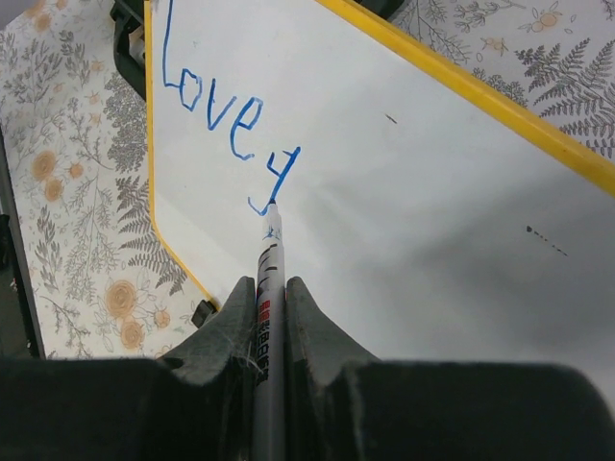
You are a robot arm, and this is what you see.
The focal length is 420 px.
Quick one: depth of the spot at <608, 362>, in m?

0.145 m from the camera.

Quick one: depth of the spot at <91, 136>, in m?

0.484 m from the camera.

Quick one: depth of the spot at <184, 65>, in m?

0.245 m from the camera.

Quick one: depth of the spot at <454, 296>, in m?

0.179 m from the camera.

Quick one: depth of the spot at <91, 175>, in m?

0.472 m from the camera.

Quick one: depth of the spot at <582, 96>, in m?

0.354 m from the camera.

